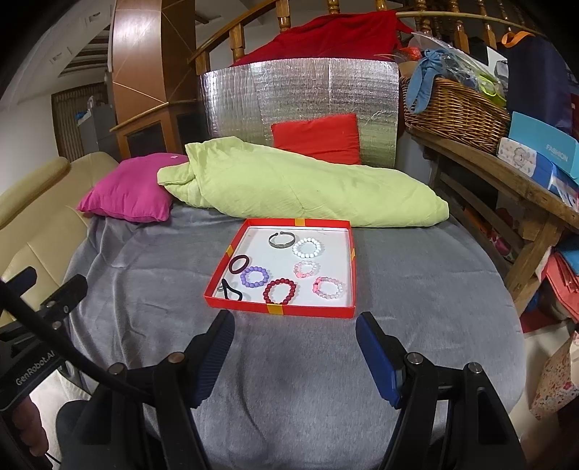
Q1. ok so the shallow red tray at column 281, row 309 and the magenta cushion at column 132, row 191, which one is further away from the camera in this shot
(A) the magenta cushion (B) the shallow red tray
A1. (A)

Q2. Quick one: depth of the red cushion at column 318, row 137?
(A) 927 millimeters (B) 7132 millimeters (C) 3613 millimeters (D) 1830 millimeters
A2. (A)

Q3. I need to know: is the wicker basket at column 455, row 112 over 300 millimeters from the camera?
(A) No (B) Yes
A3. (B)

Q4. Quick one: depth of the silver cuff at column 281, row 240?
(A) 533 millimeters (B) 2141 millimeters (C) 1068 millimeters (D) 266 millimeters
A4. (A)

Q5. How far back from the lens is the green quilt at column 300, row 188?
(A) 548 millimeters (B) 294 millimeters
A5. (A)

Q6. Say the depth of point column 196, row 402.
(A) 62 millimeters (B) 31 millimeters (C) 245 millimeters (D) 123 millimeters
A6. (A)

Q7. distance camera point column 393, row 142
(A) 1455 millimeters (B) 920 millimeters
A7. (B)

